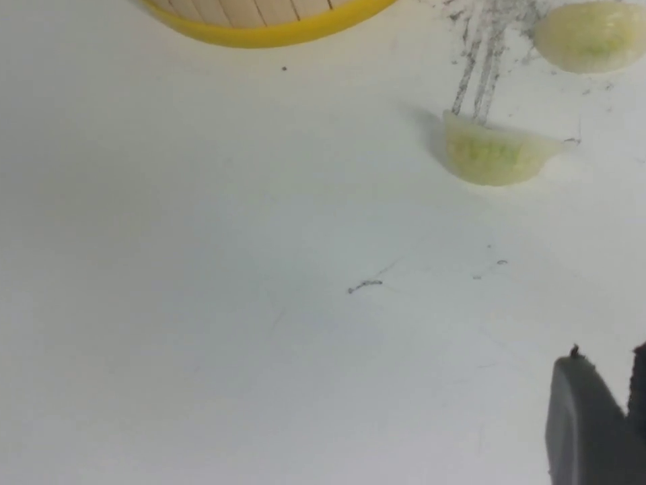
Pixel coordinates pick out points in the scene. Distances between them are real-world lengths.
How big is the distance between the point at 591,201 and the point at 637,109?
54 millimetres

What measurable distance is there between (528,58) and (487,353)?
0.511 feet

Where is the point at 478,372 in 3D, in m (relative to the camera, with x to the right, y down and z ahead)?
(0.066, 0.055, 0.254)

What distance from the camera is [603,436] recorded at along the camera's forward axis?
0.273ft

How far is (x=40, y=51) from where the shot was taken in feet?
1.32

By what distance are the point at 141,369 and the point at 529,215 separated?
0.642ft

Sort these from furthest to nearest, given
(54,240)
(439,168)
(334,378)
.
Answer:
(54,240) > (439,168) > (334,378)

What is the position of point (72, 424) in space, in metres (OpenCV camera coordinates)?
(-0.116, 0.085, 0.295)

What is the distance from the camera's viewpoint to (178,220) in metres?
0.33

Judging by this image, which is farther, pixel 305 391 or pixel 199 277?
pixel 199 277

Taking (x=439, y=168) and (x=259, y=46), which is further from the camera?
(x=259, y=46)

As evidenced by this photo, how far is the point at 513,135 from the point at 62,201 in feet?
0.79

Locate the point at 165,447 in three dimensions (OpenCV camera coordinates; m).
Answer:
(-0.070, 0.092, 0.278)

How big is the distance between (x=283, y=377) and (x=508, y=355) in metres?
0.10

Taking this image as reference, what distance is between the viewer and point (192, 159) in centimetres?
33.8

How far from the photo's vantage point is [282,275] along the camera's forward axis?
29.6 cm

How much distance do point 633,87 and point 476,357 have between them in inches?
6.07

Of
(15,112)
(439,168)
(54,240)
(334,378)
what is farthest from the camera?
(15,112)

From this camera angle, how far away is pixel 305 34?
0.34 meters

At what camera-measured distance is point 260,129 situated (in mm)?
334

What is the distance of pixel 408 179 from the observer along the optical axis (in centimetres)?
30.0

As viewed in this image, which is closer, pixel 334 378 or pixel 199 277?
pixel 334 378

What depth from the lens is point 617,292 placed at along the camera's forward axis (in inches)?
9.92
